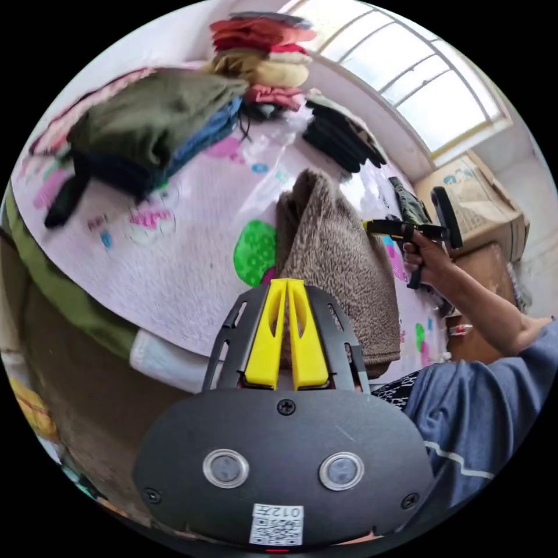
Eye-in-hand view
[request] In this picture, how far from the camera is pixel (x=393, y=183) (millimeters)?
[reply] Close to 809 millimeters.
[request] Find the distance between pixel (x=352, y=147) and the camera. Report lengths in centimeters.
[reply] 43 centimeters from the camera.
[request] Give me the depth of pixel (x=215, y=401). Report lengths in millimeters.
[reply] 47 millimeters or so.
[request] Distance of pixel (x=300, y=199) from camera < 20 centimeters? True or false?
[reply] false
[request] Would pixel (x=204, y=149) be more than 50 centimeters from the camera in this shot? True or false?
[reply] false
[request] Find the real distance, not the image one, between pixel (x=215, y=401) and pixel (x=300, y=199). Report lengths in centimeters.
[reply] The distance is about 28 centimeters.
